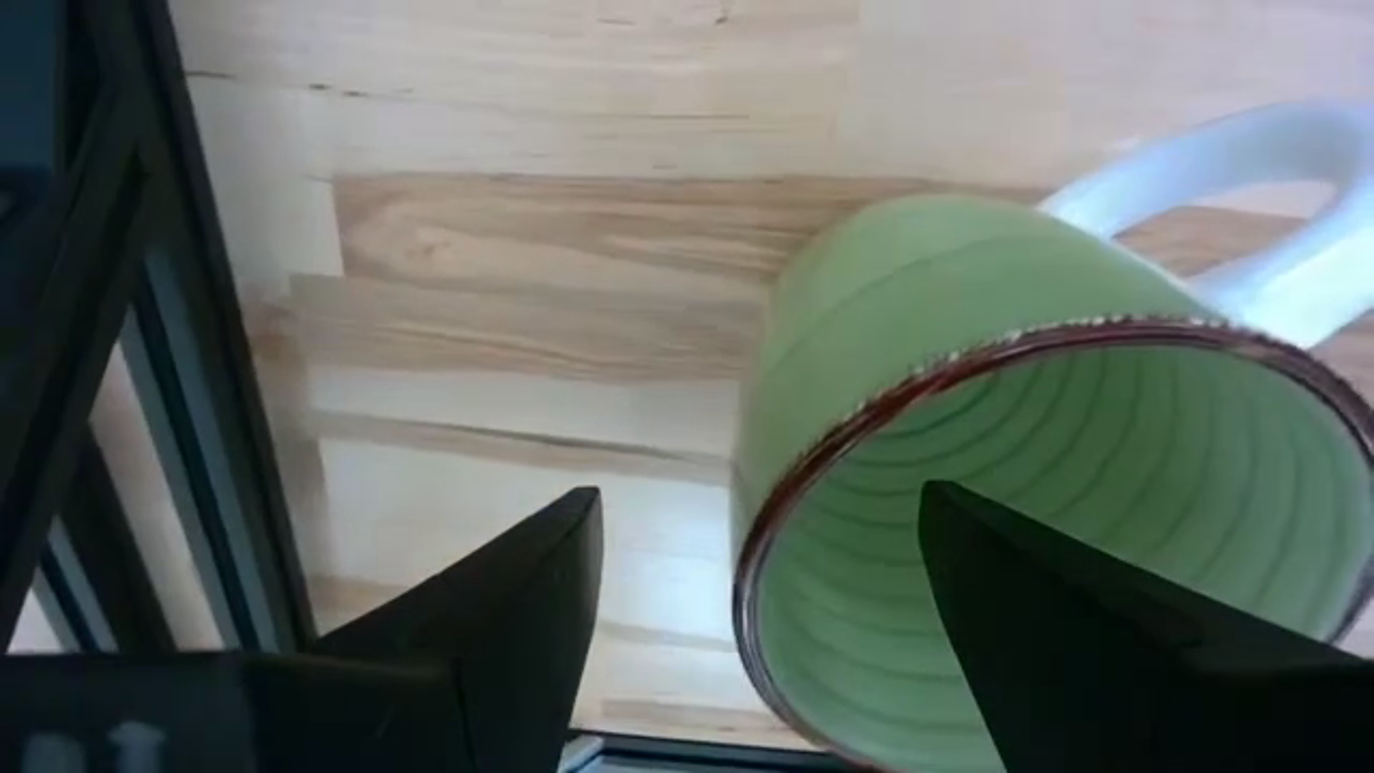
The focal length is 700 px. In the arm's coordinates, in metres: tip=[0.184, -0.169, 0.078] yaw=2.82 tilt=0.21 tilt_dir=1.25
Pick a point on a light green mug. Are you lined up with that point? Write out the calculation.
Light green mug: at (995, 357)
Spot straight below the gripper: (732, 288)
Gap right in the picture ≈ 0.027 m
Gap up in the picture ≈ 0.032 m (measured in the arm's xy plane; from this camera angle, the point appears below the landing spot)
Picture right, in the arm's axes = (cos(yaw), sin(yaw)) = (cos(2.82), sin(2.82)) = (-0.949, 0.316)
Picture up, in the arm's axes = (-sin(yaw), cos(yaw)) = (-0.316, -0.949)
Move = gap right · picture right + gap up · picture up = 0.027 · (-0.949, 0.316) + 0.032 · (-0.316, -0.949) = (-0.036, -0.022) m
New position = tip + move = (0.184, -0.169) + (-0.036, -0.022) = (0.148, -0.191) m
Distance to move = √((-0.036)² + (-0.022)²) = 0.042 m
Lined up (within 0.02 m)? 0.042 ≥ 0.02, so no
